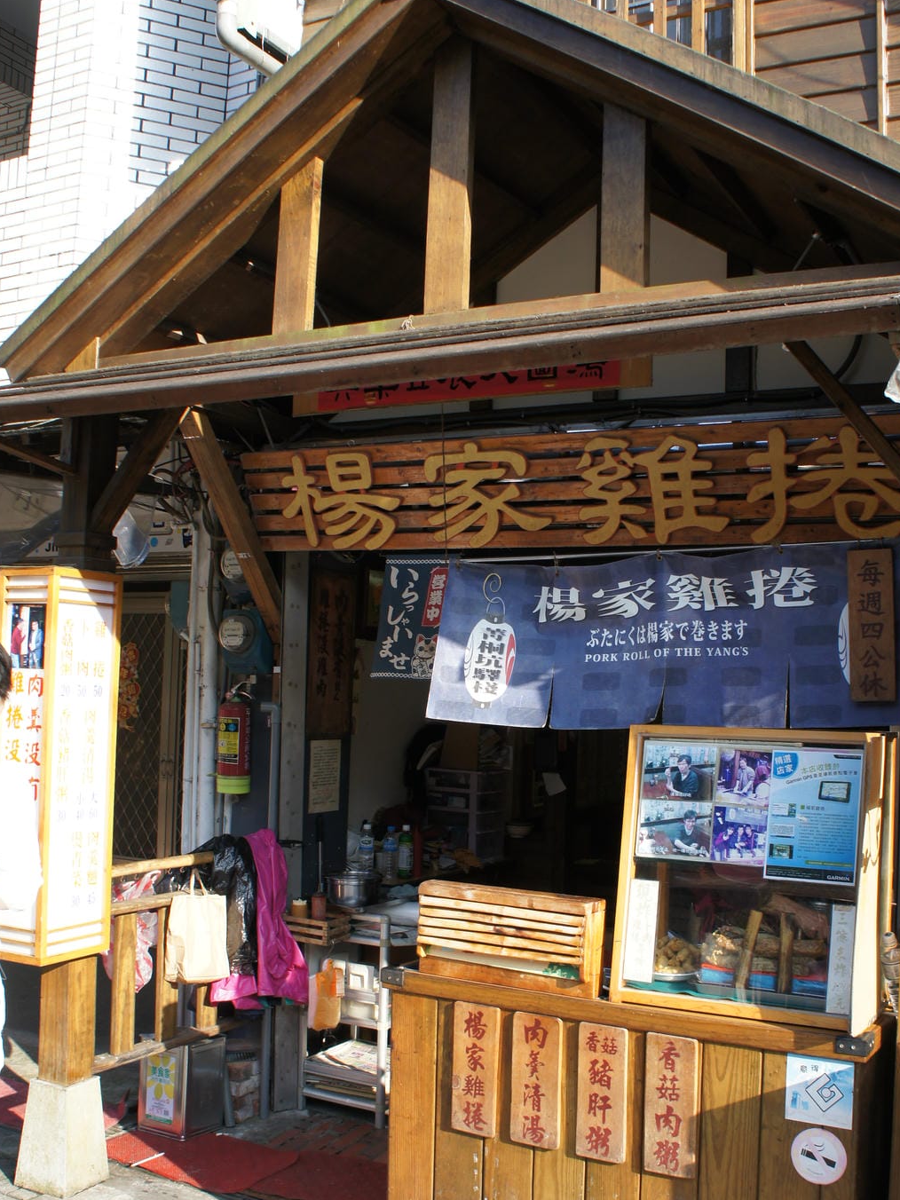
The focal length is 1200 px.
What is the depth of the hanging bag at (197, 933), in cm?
408.0
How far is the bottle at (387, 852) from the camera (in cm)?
492.0
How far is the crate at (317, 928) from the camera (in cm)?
434.0
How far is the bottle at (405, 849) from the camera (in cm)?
490.0
